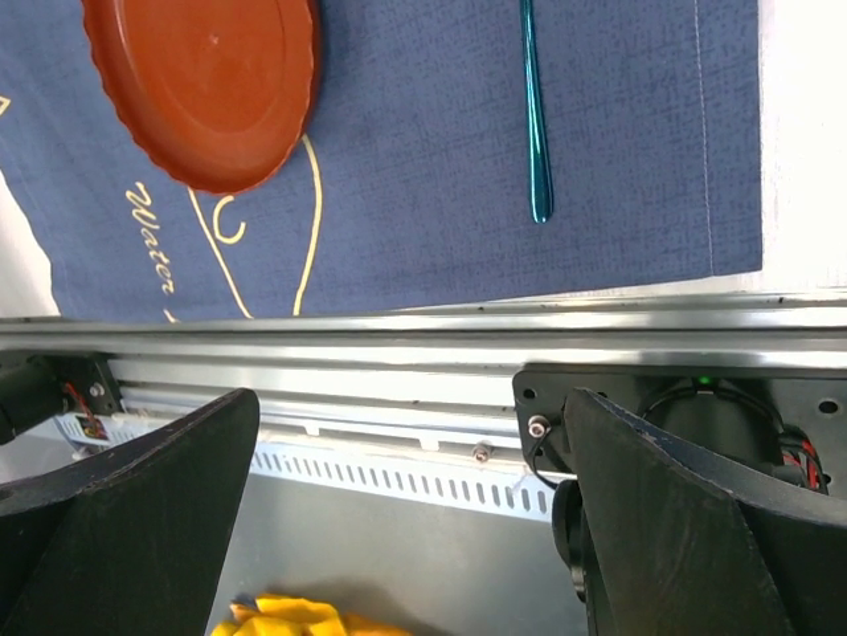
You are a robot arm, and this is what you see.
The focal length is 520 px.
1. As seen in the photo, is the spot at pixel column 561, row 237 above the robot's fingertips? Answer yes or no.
yes
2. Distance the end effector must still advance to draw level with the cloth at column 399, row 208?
0.157 metres
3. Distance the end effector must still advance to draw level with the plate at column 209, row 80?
0.228 metres
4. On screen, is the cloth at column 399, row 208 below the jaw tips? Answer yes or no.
no
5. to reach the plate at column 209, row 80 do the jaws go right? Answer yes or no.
no
